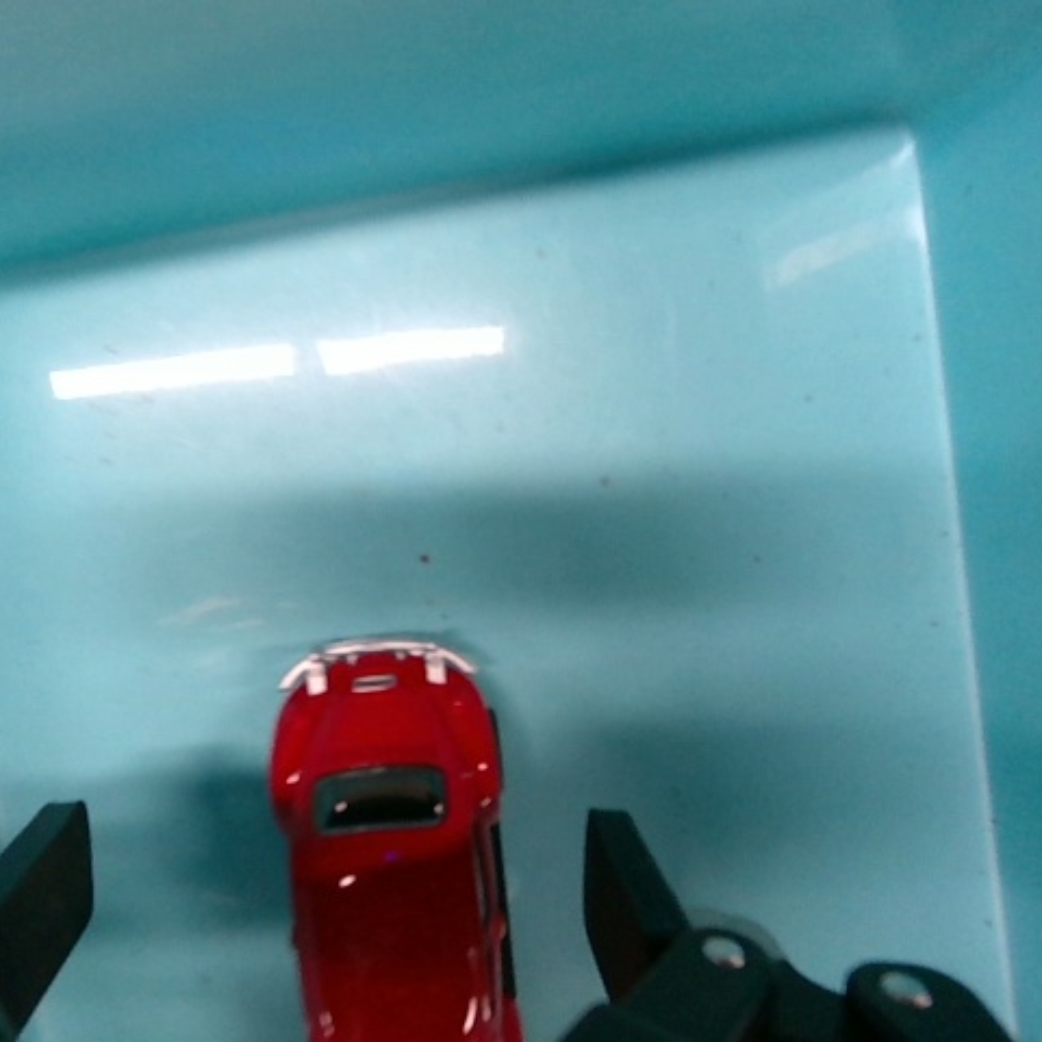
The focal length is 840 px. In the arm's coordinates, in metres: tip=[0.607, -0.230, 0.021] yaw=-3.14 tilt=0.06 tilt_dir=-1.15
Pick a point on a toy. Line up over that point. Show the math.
Toy: at (391, 834)
Spot straight below the gripper: (345, 830)
Error right in the picture ≈ 0.010 m
Error up in the picture ≈ 0.007 m
Picture right, in the arm's axes = (cos(yaw), sin(yaw)) = (cos(-3.14), sin(-3.14)) = (-1.000, -0.002)
Picture up, in the arm's axes = (-sin(yaw), cos(yaw)) = (0.002, -1.000)
Move = error right × picture right + error up × picture up = 0.010 × (-1.000, -0.002) + 0.007 × (0.002, -1.000) = (-0.010, -0.007) m
Target = tip + move = (0.607, -0.230) + (-0.010, -0.007) = (0.597, -0.237) m
Distance to move = √((-0.010)² + (-0.007)²) = 0.012 m
Lined up before the move (within 0.02 m)? 0.012 < 0.02, so yes
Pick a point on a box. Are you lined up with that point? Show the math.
Box: at (137, 545)
Spot straight below the gripper: (345, 830)
Error right in the picture ≈ -0.045 m
Error up in the picture ≈ 0.055 m
Picture right, in the arm's axes = (cos(yaw), sin(yaw)) = (cos(-3.14), sin(-3.14)) = (-1.000, -0.002)
Picture up, in the arm's axes = (-sin(yaw), cos(yaw)) = (0.002, -1.000)
Move = error right × picture right + error up × picture up = -0.045 × (-1.000, -0.002) + 0.055 × (0.002, -1.000) = (0.045, -0.055) m
Target = tip + move = (0.607, -0.230) + (0.045, -0.055) = (0.652, -0.285) m
Distance to move = √(0.045² + (-0.055)²) = 0.071 m
Lined up (within 0.02 m)? 0.071 ≥ 0.02, so no
